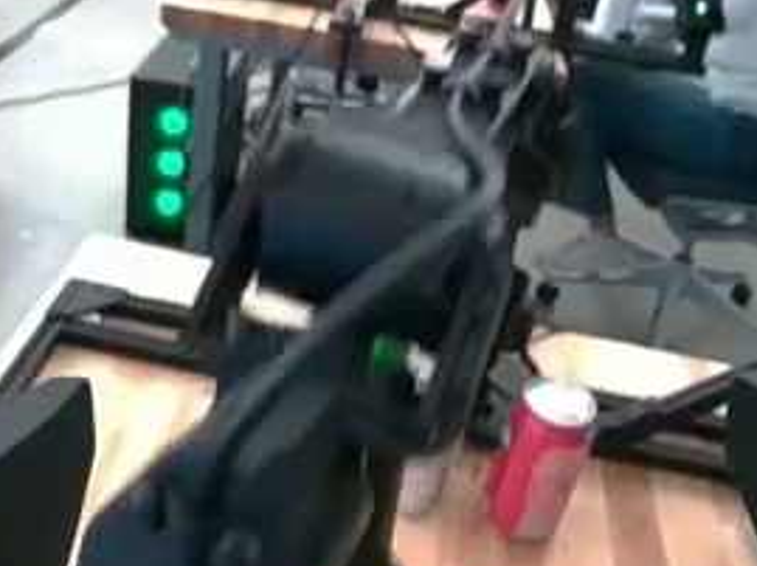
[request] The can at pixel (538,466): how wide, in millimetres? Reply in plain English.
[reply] 59 mm, roughly.
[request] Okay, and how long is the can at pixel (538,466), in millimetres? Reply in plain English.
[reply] 126 mm, roughly.
